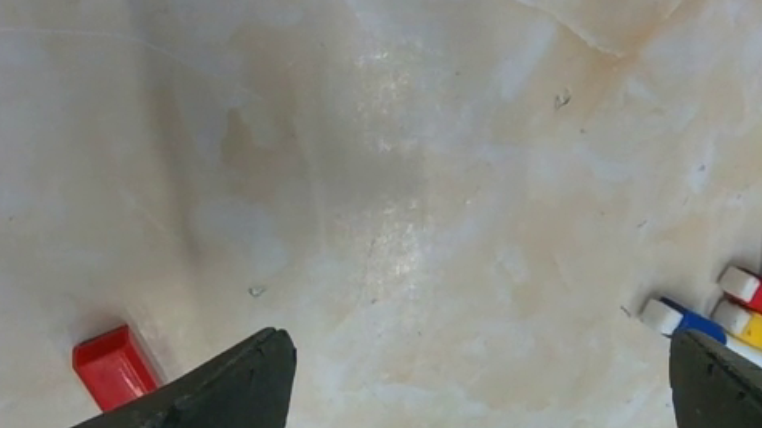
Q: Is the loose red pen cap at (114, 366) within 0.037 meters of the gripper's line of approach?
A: no
